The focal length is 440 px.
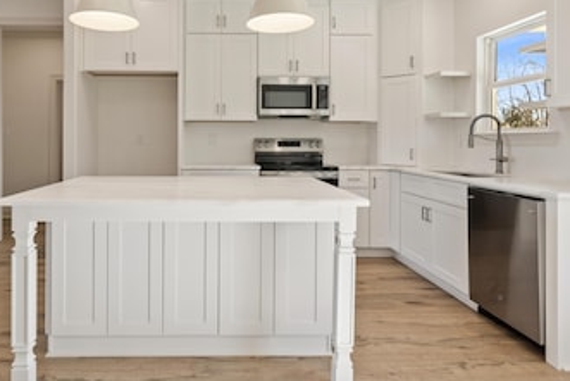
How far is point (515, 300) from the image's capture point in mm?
2729

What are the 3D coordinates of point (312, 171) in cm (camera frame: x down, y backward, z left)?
(-21, -432, -22)

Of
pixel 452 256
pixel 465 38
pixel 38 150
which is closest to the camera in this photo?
pixel 452 256

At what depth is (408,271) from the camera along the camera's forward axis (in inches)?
160

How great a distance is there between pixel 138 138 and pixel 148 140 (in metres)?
0.12

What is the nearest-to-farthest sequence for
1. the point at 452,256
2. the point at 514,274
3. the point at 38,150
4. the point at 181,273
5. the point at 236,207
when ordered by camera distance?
1. the point at 236,207
2. the point at 181,273
3. the point at 514,274
4. the point at 452,256
5. the point at 38,150

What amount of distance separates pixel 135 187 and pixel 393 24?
3.22 meters

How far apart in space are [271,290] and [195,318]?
0.42 m

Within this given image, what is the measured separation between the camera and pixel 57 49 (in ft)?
18.5

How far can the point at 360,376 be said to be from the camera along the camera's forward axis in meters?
2.29

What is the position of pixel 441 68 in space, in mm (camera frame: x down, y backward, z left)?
(-1172, -4233, -1421)

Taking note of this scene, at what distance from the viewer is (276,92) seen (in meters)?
4.26

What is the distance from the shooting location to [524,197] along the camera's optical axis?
101 inches

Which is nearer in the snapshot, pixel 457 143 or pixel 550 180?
pixel 550 180

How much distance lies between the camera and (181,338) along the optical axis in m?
2.33

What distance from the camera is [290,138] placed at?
4.67 m

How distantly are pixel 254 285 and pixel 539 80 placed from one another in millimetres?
2539

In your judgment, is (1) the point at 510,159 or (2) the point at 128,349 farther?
(1) the point at 510,159

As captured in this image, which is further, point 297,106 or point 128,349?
point 297,106

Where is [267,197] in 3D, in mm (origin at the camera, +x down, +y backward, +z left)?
(20, -1987, 95)

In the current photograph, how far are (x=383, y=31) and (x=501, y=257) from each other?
100 inches

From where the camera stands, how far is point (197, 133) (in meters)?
4.54

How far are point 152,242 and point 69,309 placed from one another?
538 mm
